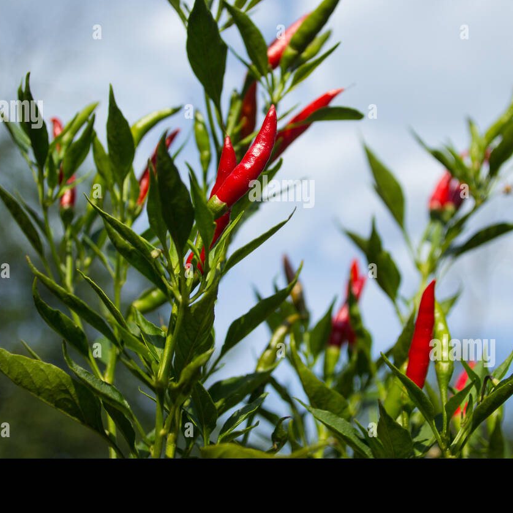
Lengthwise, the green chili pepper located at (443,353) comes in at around 50 mm.
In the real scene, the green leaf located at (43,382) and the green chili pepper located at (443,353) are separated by 160 mm, point to point.
